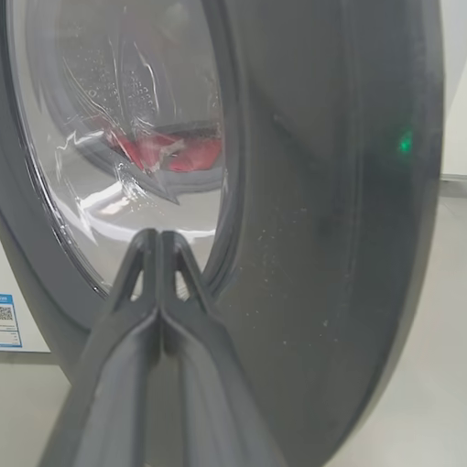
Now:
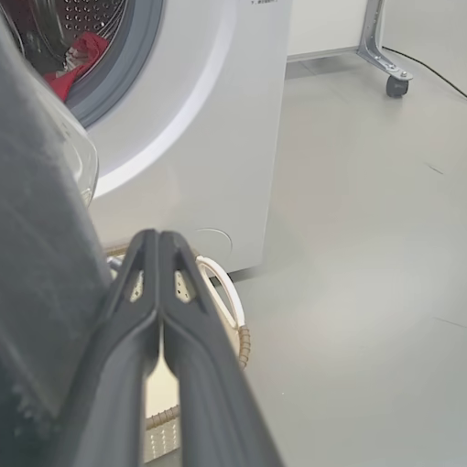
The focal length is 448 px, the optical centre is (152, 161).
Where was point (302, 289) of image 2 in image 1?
[404, 399]
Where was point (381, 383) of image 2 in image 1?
out of view
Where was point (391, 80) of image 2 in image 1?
out of view
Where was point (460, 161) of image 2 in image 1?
out of view
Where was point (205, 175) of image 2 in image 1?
hidden
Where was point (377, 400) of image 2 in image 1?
out of view
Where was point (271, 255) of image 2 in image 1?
hidden
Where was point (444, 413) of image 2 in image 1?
out of view
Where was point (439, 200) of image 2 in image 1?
out of view
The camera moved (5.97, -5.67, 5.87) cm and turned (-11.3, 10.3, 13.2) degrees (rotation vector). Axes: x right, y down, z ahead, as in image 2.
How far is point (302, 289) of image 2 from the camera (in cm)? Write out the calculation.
Same point in image 1: (404, 399)
Lens distortion: too large to triangulate
Depth ≈ 60.1 cm
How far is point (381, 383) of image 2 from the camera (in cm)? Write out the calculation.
Same point in image 1: out of view, so can't triangulate
Depth ≈ 50.4 cm
